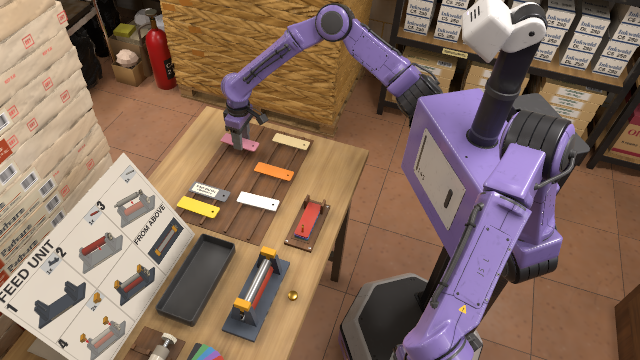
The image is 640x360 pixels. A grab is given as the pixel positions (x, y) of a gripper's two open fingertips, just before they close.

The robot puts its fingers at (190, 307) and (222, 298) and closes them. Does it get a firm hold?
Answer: No

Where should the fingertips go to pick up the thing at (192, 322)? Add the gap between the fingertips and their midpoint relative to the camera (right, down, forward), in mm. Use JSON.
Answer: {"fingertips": [[168, 278], [193, 273]], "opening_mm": 61, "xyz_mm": [-356, 244, 1216]}

